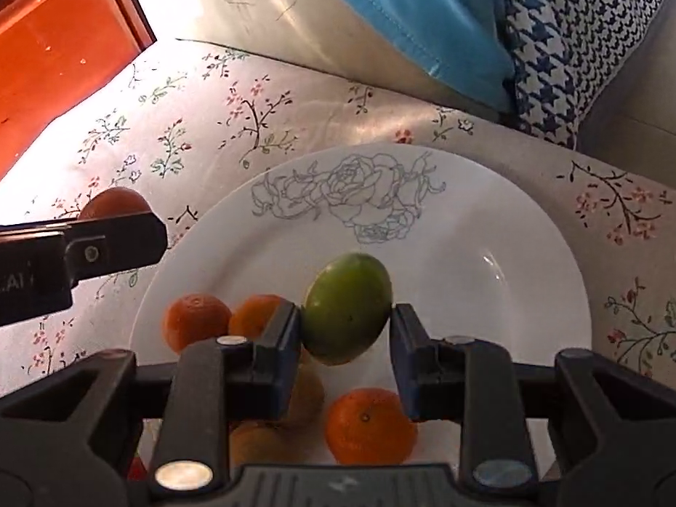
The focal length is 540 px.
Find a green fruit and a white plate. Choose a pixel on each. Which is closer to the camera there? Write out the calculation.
Green fruit: pixel (351, 296), depth ≈ 13.5 cm
White plate: pixel (468, 246), depth ≈ 23.7 cm
Compare the depths: 13.5 < 23.7
Closer to the camera: green fruit
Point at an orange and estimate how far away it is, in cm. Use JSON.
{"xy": [368, 427], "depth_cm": 17.3}
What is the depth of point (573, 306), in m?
0.196
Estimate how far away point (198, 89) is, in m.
0.386
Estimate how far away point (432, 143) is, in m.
0.284
